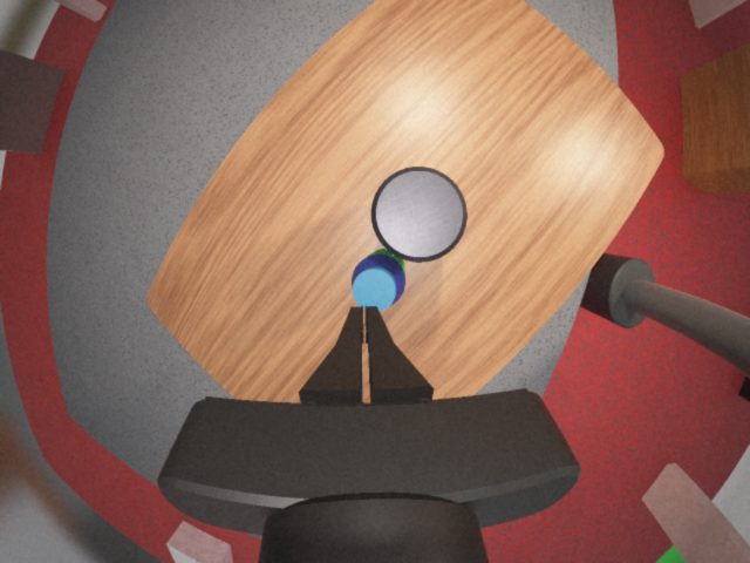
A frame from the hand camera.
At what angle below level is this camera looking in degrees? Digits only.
79
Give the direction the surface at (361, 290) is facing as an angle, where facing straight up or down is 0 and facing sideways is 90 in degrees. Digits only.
0
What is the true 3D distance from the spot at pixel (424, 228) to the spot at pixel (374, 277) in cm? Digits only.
4.7
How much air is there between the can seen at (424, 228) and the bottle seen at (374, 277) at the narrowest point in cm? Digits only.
0.6
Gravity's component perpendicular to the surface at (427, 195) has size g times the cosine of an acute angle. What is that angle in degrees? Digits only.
0
